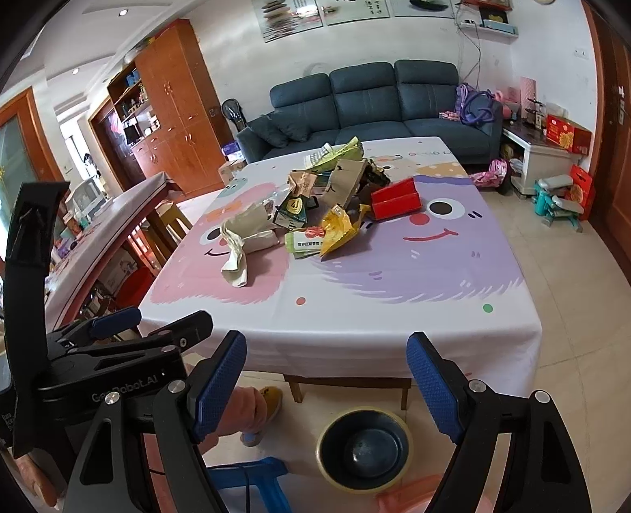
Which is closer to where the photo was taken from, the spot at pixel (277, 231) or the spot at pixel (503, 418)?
The spot at pixel (503, 418)
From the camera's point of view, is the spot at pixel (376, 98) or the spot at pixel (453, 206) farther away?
The spot at pixel (376, 98)
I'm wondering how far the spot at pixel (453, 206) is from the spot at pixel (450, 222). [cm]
4.7 cm
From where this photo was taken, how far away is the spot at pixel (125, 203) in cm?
98.5 cm
